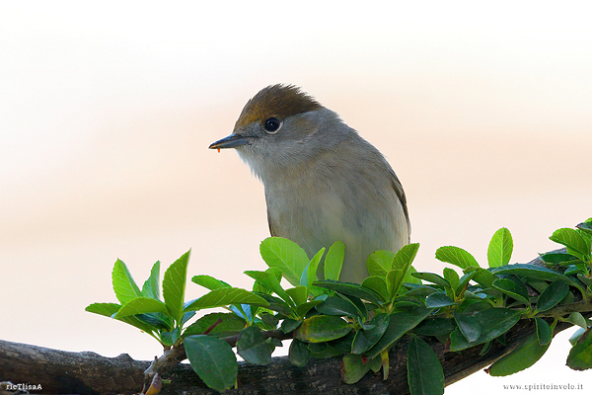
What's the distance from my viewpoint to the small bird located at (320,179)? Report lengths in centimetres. As far as I can tell, the small bird located at (320,179) is 22.3 cm from the camera.
